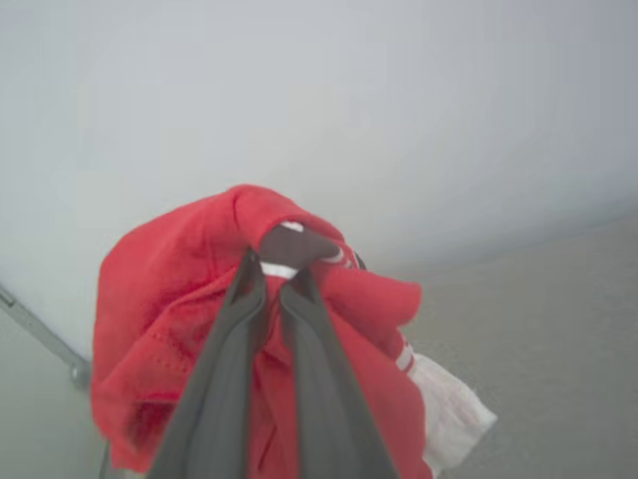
Input: Looking at this photo, is the surface at [70, 36] or the surface at [28, 176] farther from where the picture was taken?
Options: the surface at [70, 36] | the surface at [28, 176]
Output: the surface at [28, 176]
Input: The surface at [97, 65] — depth?
Options: 1219 mm | 2199 mm | 374 mm | 675 mm
Output: 374 mm
Input: Estimate the distance between the camera and the surface at [289, 64].
Options: 109 mm | 804 mm | 413 mm | 212 mm
Output: 413 mm
Input: Report the depth value at the surface at [64, 99].
Options: 389 mm | 680 mm
Output: 389 mm
Input: what's the real distance the surface at [70, 36] to the surface at [289, 64]
Options: 273 mm | 533 mm
Output: 273 mm
Input: How far into the scene is the surface at [623, 371], counting from the camera?
Options: 194 mm | 365 mm | 688 mm
Output: 365 mm
